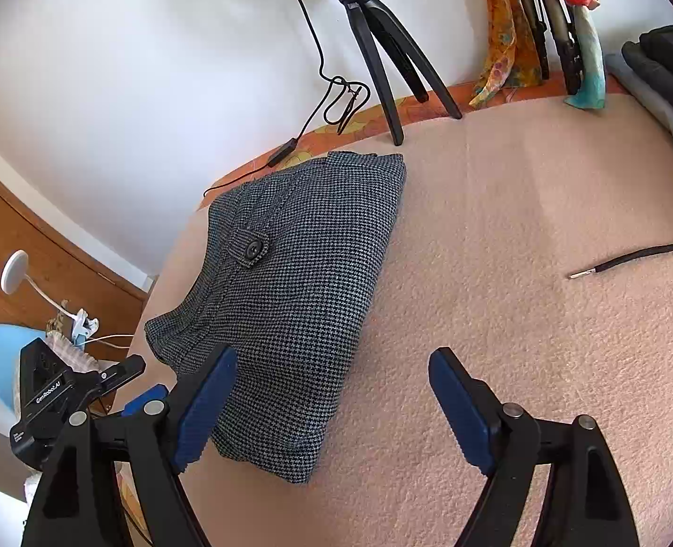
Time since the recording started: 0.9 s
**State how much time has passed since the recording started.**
0.9 s

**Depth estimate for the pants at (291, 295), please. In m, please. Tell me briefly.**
0.189 m from the camera.

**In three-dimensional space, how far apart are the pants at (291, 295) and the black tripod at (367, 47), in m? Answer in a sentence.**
My estimate is 0.242 m.

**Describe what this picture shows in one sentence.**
A folded grey houndstooth garment with a buttoned tab lies on a beige fabric surface between black gripper fingers with blue pads, with black tripod legs and a cable near the white wall behind it.

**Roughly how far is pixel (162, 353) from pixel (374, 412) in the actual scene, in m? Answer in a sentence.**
I get 0.181 m.

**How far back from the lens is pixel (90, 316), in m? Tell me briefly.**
1.114 m.

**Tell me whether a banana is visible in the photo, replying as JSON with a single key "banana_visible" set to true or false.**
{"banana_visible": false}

